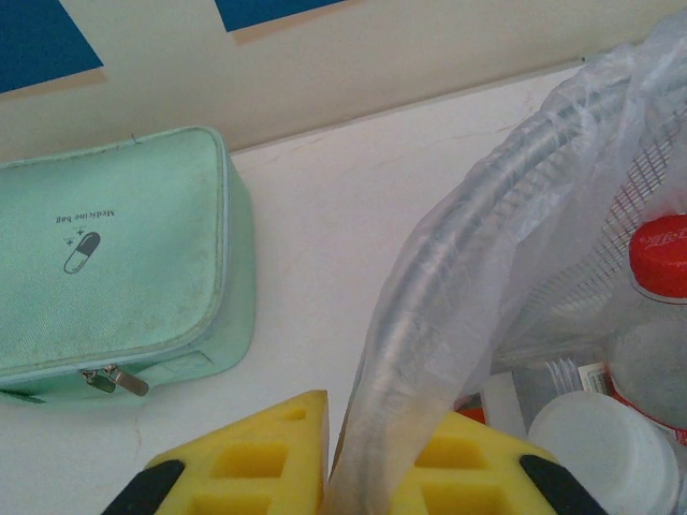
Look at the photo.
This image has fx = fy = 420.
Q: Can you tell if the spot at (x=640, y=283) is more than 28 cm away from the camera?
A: no
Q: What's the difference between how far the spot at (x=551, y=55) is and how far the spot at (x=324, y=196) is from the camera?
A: 6.9 cm
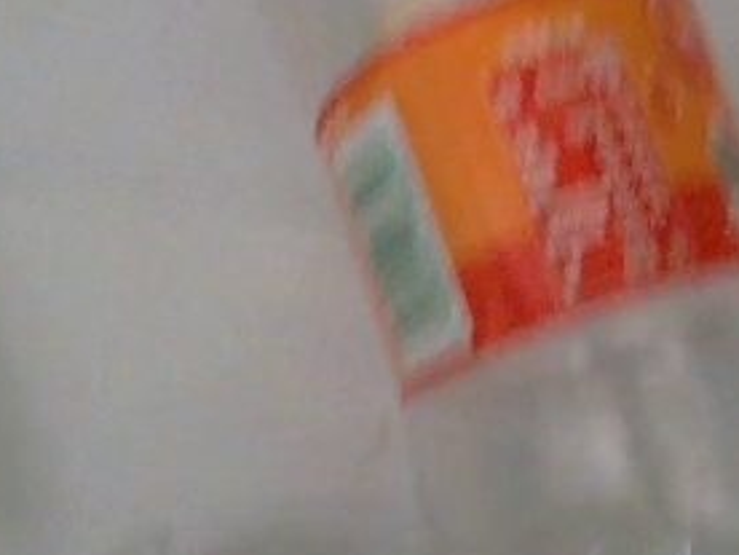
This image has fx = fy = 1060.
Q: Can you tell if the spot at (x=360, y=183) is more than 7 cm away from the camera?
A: yes
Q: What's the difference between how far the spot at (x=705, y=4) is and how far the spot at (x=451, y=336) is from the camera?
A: 5.5 cm
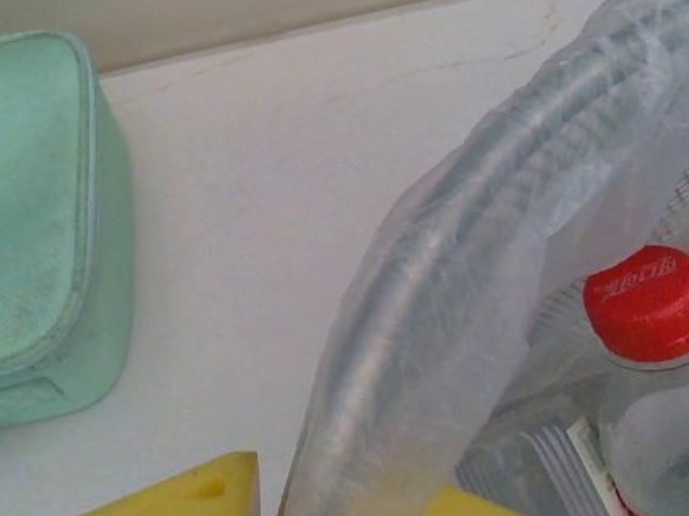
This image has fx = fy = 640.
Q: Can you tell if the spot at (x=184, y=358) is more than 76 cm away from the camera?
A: no
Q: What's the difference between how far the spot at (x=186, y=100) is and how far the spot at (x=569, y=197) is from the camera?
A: 36.9 cm
